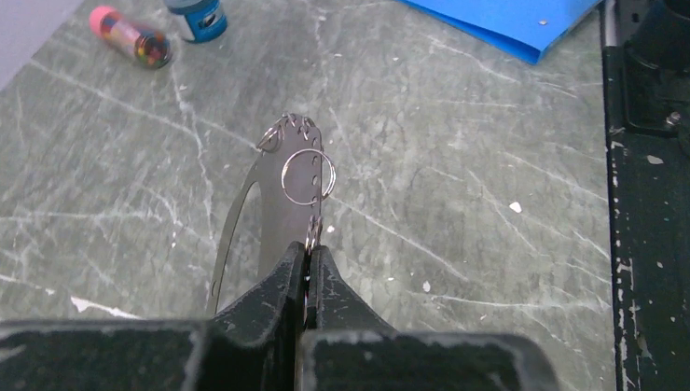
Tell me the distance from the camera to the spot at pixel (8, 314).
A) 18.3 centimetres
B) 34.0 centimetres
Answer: B
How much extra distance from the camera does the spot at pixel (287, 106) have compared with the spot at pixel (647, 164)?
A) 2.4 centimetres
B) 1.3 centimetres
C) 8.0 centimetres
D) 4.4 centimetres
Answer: C
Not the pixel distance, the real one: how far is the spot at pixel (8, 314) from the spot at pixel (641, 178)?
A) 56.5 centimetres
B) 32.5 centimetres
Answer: A
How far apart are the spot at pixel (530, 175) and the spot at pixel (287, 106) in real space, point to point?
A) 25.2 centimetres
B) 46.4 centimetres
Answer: A
